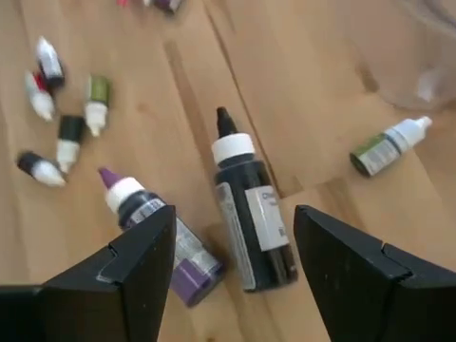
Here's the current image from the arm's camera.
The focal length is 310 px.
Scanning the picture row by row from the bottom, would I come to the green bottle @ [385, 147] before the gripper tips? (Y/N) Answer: N.
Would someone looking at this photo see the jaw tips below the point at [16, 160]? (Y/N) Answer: Y.
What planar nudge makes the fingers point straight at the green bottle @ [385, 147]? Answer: The offset is 0.090 meters right and 0.005 meters up.
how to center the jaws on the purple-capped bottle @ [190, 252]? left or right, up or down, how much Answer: Adjust 0.025 meters left and 0.066 meters down.
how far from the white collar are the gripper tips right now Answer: Around 0.093 meters to the white collar.
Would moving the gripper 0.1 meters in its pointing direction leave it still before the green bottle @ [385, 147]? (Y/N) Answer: N
